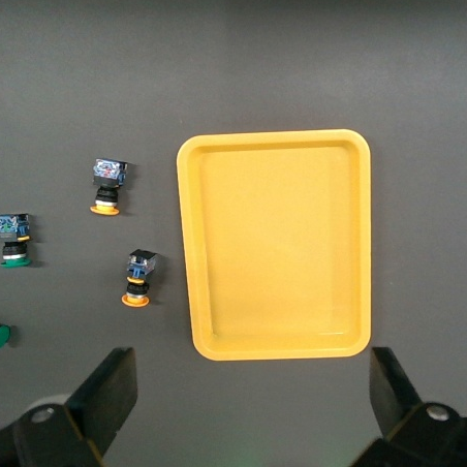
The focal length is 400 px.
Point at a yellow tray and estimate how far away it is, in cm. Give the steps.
Position in the image: (276, 203)
Edge pixels: (272, 132), (280, 358)
Apparent size = sqrt((280 - 272)**2 + (358 - 132)**2) = 226 px
True size ~ 33.5 cm
Distance = focal length * true size / apparent size = 400 * 33.5 / 226 = 59.3 cm
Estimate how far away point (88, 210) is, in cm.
60.2
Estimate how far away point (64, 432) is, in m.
0.097
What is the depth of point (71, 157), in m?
0.587
